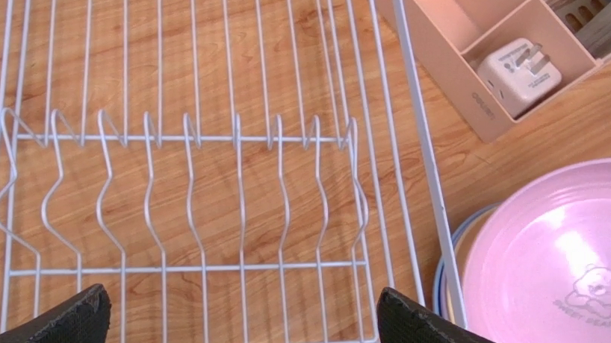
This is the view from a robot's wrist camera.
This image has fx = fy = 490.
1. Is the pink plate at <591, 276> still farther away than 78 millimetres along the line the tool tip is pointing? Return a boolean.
True
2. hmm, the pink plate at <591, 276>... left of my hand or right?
right
